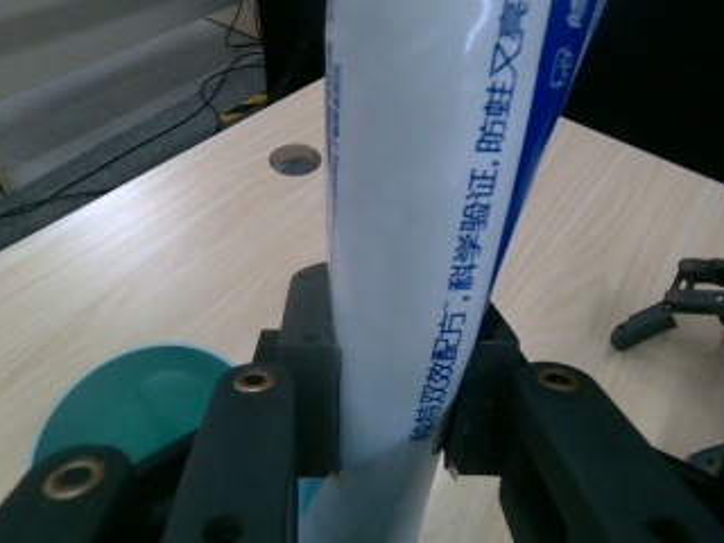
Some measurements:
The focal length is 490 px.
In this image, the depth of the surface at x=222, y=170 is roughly 43.6 centimeters.
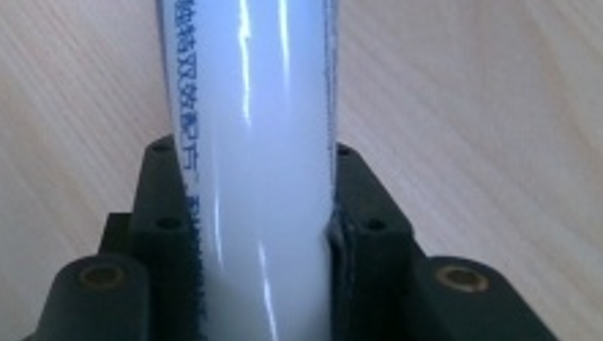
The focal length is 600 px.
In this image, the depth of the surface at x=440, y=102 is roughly 16.6 centimeters.
